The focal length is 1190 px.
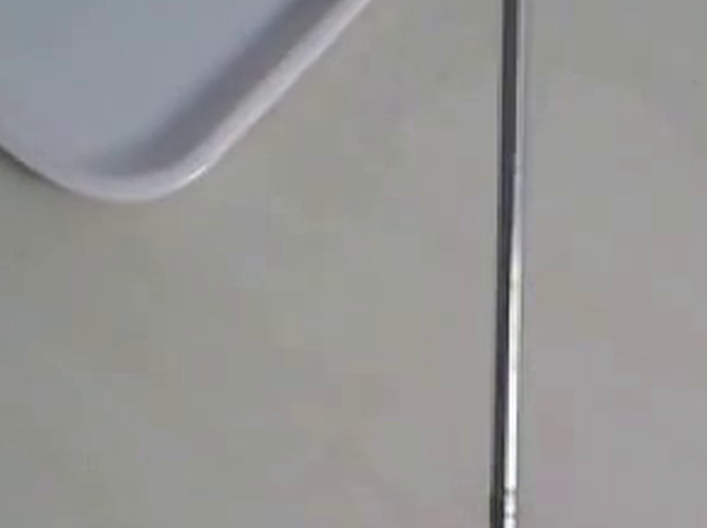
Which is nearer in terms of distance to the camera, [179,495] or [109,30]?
[179,495]

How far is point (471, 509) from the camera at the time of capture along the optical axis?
0.309 m

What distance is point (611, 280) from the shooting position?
1.099 ft

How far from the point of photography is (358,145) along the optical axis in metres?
0.346

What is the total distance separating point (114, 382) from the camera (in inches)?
12.52

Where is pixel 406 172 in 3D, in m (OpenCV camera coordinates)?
(0.015, -0.026, 0.344)

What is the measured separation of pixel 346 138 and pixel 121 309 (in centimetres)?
7.9

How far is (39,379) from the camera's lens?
31.8 centimetres

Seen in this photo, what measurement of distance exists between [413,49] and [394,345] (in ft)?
0.304

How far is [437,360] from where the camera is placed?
324 millimetres

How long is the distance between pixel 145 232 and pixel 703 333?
0.517ft

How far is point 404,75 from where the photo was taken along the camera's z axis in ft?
1.165

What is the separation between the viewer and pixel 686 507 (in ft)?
1.024

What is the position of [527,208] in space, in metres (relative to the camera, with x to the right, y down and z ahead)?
(0.050, -0.016, 0.341)

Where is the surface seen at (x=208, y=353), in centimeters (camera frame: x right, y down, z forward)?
(-3.8, 2.4, 32.2)

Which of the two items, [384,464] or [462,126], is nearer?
[384,464]

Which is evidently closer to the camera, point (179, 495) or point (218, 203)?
point (179, 495)

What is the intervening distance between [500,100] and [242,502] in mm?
138

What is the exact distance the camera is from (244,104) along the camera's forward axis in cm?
34.0

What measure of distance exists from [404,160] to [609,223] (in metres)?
0.062

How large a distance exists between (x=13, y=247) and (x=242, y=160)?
65 millimetres
